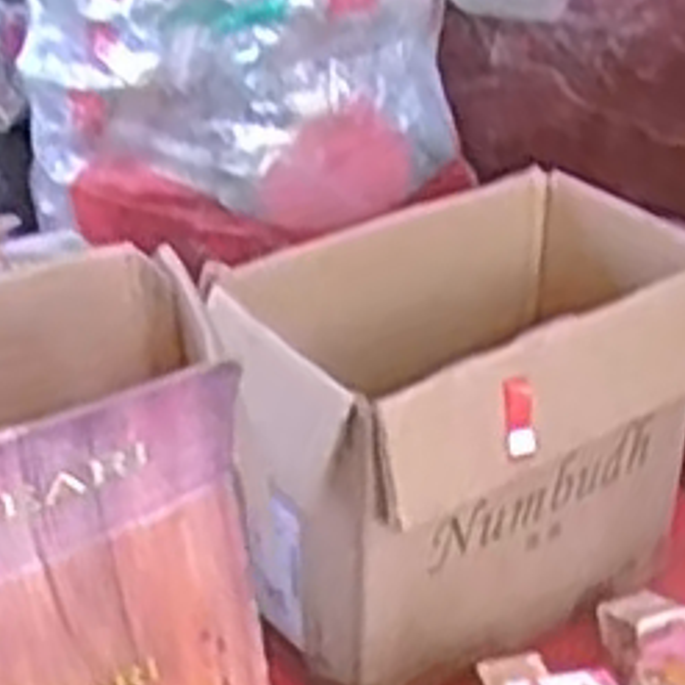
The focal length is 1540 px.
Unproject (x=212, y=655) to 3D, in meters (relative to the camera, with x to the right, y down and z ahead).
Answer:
(-0.073, 0.174, 0.845)

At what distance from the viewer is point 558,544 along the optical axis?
125.1 centimetres

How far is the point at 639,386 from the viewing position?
1.214 m

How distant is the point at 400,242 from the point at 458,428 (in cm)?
26.2

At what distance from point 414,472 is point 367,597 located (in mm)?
109

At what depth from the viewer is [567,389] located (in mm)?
1155

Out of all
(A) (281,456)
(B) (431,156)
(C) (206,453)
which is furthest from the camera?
(B) (431,156)

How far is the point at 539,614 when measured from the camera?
1.291 metres

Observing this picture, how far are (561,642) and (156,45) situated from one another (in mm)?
632

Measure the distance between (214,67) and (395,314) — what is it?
0.270 metres

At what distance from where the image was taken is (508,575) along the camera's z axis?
4.014 ft

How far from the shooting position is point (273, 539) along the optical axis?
1177 mm

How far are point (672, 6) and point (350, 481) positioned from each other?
2.695 ft

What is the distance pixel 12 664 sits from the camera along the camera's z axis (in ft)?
2.489

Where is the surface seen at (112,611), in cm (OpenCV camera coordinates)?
(-11.7, 13.7, 77.7)

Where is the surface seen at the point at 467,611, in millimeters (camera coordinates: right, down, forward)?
(100, 214, 1217)

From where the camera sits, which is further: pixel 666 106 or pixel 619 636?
pixel 666 106

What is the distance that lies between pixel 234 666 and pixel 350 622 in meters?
0.288

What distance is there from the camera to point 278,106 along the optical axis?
4.676 feet

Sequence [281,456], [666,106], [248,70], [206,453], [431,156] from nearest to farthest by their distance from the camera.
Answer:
[206,453] < [281,456] < [248,70] < [431,156] < [666,106]

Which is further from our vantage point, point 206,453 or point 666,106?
point 666,106

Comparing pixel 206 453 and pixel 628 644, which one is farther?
pixel 628 644

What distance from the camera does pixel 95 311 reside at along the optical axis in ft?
3.080
